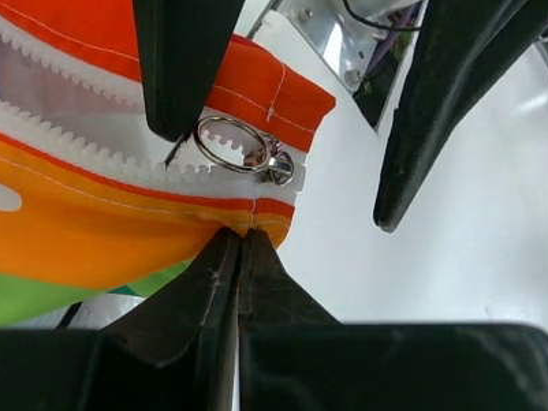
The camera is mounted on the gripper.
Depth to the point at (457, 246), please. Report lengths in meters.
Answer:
0.488 meters
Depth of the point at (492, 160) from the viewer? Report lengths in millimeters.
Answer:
590 millimeters
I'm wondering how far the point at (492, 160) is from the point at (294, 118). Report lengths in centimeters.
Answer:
49.3 centimeters
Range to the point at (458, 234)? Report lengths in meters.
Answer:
0.495 meters
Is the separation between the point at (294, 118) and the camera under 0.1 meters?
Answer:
no
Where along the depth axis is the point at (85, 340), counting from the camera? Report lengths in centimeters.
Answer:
3.5 centimeters
